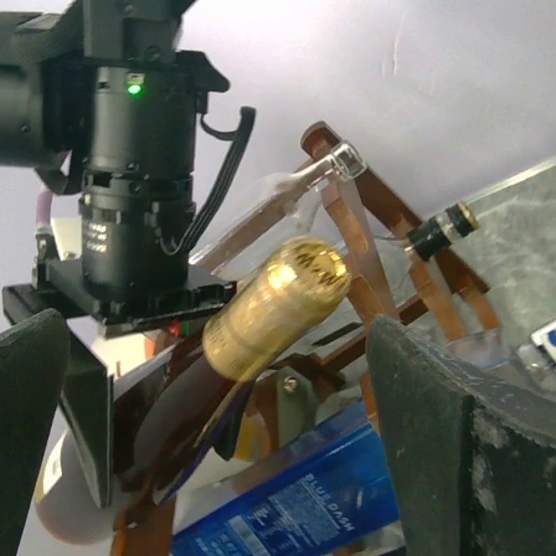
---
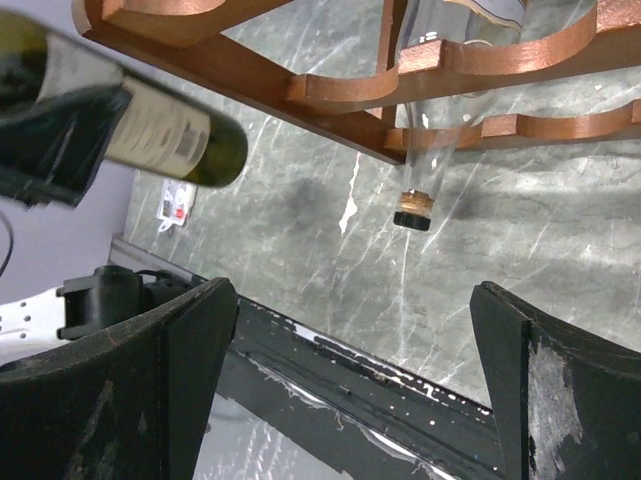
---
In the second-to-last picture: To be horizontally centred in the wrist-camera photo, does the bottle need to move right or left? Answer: right
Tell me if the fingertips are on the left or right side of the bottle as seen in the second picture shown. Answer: right
